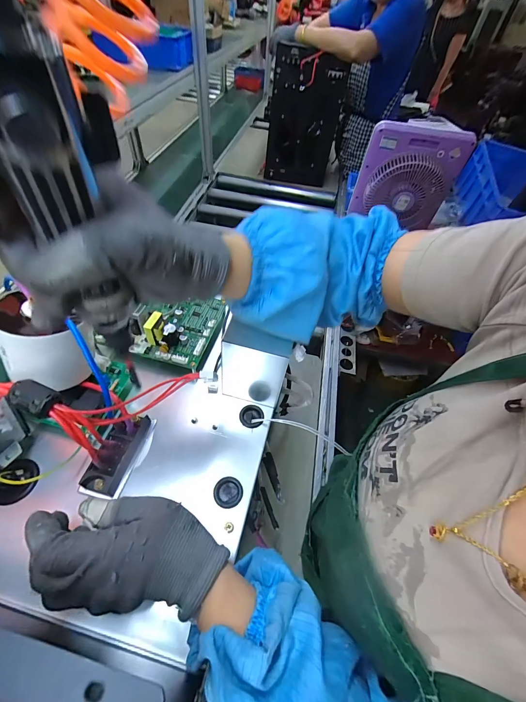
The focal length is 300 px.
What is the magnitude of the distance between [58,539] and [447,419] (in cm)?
28.8

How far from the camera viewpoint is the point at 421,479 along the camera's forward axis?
0.21 m

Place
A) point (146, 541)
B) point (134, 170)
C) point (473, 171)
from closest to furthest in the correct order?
point (146, 541)
point (473, 171)
point (134, 170)

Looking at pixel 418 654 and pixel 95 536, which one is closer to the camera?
pixel 418 654

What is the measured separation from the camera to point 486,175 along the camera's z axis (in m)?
1.14

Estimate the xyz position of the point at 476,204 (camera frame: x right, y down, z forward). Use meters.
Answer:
(0.807, -0.552, 1.134)

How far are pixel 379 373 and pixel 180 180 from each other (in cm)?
123.7

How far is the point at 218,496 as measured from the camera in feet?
1.02

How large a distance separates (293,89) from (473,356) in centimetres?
123.6

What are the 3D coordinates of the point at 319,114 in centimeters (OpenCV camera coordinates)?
(21.3, -89.4, 113.3)

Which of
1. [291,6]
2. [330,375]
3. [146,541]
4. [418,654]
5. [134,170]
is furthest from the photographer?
[291,6]

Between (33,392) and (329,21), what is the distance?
4.431ft

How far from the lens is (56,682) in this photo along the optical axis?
0.12 m

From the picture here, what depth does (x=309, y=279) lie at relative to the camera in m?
0.25

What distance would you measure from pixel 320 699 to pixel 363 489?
0.12 m

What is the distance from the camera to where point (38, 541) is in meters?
0.21

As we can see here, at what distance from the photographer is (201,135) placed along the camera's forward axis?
127.1 centimetres

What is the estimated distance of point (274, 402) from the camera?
37.8cm

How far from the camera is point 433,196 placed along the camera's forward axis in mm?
1016

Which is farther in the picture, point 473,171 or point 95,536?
point 473,171

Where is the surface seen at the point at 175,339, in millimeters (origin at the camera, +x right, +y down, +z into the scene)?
(-114, -15, 389)

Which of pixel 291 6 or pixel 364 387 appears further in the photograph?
pixel 291 6

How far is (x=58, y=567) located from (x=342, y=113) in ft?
5.30
